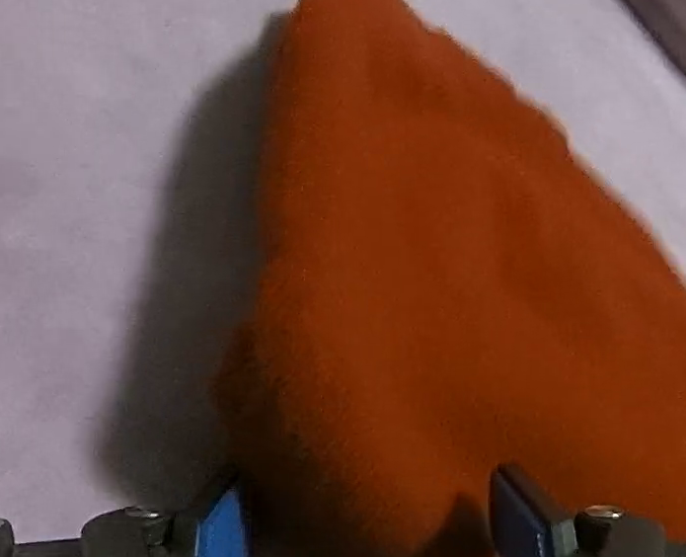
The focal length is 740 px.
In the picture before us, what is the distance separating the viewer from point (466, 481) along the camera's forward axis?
154 millimetres

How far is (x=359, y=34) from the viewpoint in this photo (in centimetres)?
22.6

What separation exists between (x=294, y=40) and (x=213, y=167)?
0.169ft

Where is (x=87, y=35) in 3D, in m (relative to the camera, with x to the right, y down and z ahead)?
(-0.073, -0.070, 0.195)

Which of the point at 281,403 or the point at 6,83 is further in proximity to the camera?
the point at 6,83

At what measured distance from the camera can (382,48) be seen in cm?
23.0

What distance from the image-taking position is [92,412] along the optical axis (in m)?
0.141

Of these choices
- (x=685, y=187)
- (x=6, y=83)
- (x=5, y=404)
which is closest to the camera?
(x=5, y=404)

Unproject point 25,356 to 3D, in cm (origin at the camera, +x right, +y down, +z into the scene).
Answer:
(-6.4, 1.5, 13.8)

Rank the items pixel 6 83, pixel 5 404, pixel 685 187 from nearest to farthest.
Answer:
pixel 5 404
pixel 6 83
pixel 685 187

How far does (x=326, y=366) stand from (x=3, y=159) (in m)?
0.090

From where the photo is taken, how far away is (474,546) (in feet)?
0.472

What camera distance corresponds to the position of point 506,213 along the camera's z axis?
22.8 cm

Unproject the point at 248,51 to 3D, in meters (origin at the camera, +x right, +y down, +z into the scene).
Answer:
(-0.032, -0.076, 0.239)

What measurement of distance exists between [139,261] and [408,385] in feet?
0.224

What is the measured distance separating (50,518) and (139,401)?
0.110 feet

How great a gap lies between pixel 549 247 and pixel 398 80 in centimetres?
7.2

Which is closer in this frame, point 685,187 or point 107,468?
point 107,468

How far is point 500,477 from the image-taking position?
13.9 centimetres

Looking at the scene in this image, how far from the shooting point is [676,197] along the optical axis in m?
0.454

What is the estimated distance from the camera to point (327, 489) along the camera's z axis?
0.132 metres

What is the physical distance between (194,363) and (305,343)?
3.8 cm
